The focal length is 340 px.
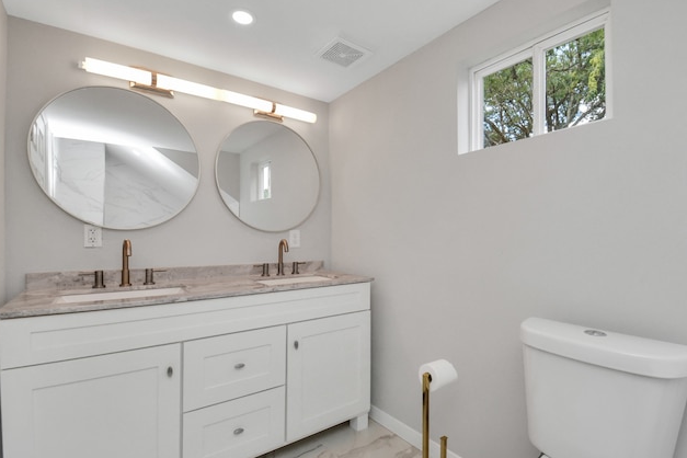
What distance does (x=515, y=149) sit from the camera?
1.46m

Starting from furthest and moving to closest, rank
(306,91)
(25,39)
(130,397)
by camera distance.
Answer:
(306,91) > (25,39) > (130,397)

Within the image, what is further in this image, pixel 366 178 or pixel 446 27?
pixel 366 178

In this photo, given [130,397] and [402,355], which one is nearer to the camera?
[130,397]

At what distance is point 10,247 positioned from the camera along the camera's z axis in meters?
1.61

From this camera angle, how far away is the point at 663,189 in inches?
42.2

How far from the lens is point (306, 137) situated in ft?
8.34

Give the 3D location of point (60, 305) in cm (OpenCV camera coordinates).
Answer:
(-105, 28, 127)

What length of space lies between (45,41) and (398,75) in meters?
1.84

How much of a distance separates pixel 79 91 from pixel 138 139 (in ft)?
1.10

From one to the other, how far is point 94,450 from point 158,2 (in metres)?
1.89

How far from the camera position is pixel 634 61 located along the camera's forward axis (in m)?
1.13

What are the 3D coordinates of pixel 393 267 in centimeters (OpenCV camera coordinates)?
(31, 24, 207)

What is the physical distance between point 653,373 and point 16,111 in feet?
8.75

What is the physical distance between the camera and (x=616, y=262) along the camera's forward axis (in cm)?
117

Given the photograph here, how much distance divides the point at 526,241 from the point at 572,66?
2.48ft

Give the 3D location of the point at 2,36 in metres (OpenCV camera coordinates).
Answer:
(-1.53, -0.87, 1.53)

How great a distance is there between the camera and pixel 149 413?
1401mm

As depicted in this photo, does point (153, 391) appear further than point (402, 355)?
No

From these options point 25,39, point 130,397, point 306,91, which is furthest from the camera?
point 306,91

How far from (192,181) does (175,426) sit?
4.26 feet

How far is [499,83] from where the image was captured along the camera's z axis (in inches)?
66.5

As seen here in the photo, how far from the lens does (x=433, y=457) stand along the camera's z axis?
1.76 meters
